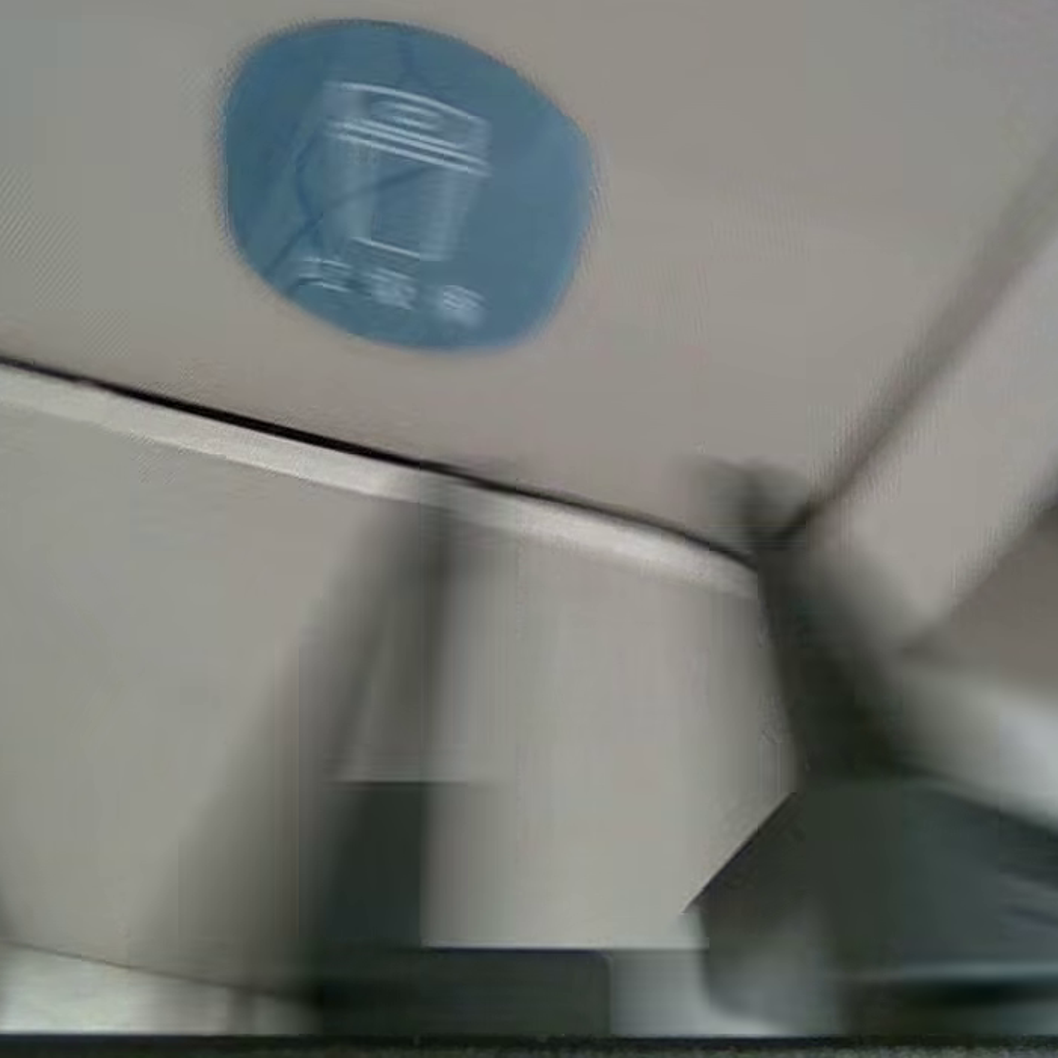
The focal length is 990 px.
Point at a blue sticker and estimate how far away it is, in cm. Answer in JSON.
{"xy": [405, 162], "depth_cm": 25.1}
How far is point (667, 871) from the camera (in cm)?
49.7
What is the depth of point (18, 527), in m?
0.359
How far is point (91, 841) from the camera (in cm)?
55.3
